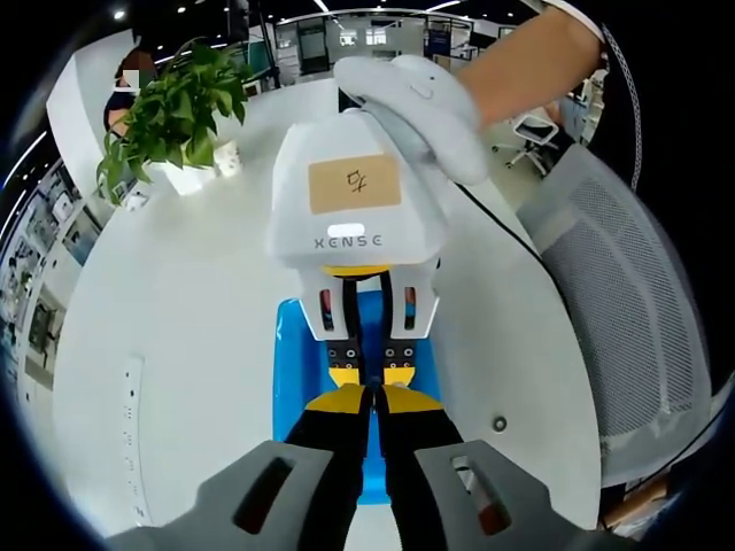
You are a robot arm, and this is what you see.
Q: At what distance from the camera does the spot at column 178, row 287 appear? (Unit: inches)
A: approximately 11 inches
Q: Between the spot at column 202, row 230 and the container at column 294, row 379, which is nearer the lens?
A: the container at column 294, row 379
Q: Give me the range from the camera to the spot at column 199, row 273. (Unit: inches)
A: approximately 11 inches
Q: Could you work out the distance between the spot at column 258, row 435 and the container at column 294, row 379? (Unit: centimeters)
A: approximately 8 centimeters
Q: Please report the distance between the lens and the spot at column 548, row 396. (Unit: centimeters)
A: approximately 18 centimeters
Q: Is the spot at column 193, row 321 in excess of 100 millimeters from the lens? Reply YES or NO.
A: YES
